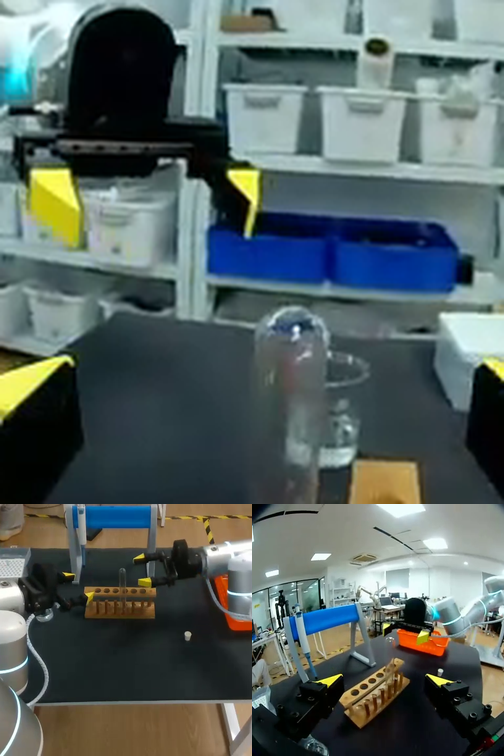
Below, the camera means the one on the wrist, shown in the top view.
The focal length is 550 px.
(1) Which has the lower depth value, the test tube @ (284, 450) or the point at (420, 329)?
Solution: the test tube @ (284, 450)
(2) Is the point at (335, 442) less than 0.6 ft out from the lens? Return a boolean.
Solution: false
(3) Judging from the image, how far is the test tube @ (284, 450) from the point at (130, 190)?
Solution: about 6.7 ft
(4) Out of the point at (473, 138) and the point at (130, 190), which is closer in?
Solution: the point at (473, 138)
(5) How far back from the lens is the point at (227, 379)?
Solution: about 1.9 ft
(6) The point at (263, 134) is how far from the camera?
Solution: about 6.2 ft
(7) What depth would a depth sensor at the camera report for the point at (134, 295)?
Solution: about 7.5 ft
